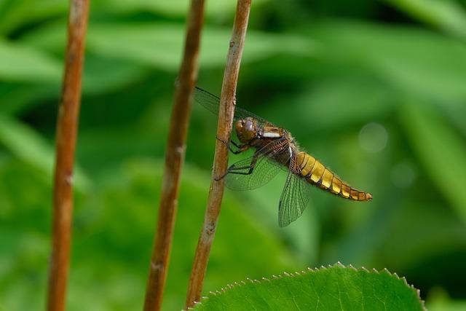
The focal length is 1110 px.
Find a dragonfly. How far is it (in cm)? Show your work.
Location: (274, 162)
Opposite edges: (194, 100), (370, 199)
Size in the image = √((370 − 194)² + (199 − 100)²) = 202 px
Actual size ≈ 5.3 cm
Distance from the camera = focal length × actual size / size in the image = 1110 × 5.3 / 202 = 29.1 cm
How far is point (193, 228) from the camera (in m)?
0.357
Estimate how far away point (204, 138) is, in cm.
44.1
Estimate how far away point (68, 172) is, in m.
0.239
